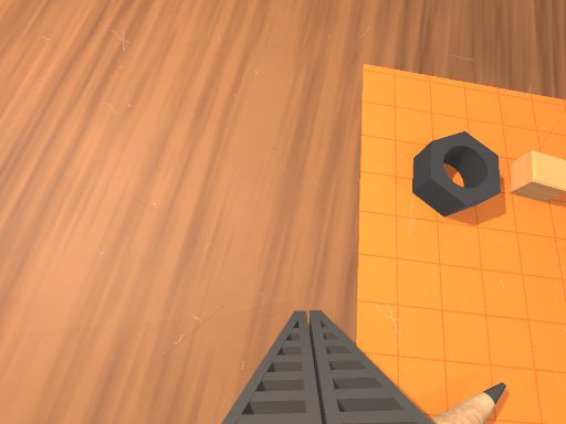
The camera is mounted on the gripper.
- Measure how far the spot at pixel column 65, row 191 and the nut located at column 465, row 163 are from each other.
- roughly 17.9 cm
- camera distance: the spot at pixel column 506, row 67 less than the spot at pixel column 136, row 43?
- nope
- The spot at pixel column 163, row 251 or the nut located at column 465, row 163: which one is nearer the camera?
- the spot at pixel column 163, row 251
- So how far away from us is the block located at column 538, row 176 in this picture?
- roughly 15.8 cm
- Would you say the spot at pixel column 101, row 126 sits under 30 cm away from the camera?
- yep
